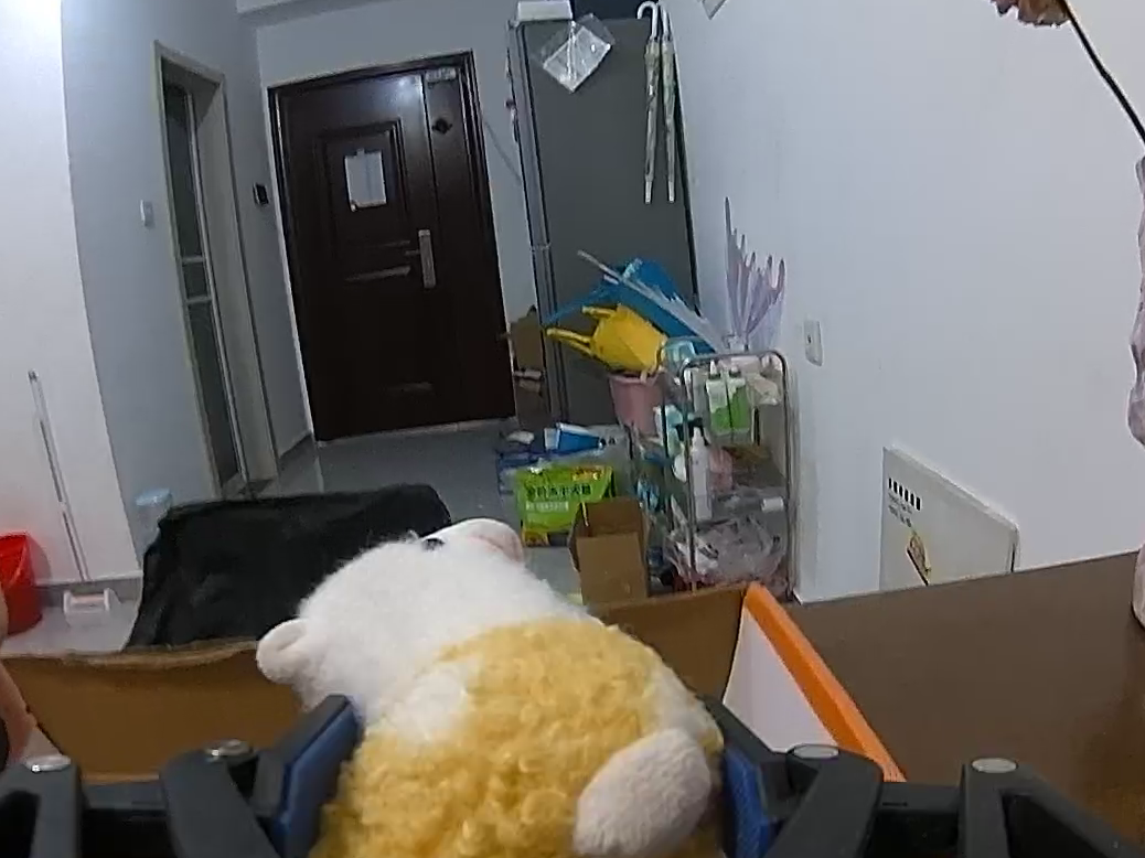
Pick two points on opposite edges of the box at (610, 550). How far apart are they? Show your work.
True span ~ 18.3 cm
Endpoints: (572, 552), (646, 550)
Apparent span = sqrt((646 - 572)**2 + (552 - 550)**2) = 74 px
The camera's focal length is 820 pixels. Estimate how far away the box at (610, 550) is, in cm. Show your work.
Distance from the camera = focal length * true span / apparent span = 820 * 18.3 / 74 = 202.8 cm
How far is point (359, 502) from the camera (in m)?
1.145
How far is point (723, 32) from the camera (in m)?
1.851
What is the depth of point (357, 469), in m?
4.279
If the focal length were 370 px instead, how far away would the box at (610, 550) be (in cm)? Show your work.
Distance from the camera = focal length * true span / apparent span = 370 * 18.3 / 74 = 91.5 cm
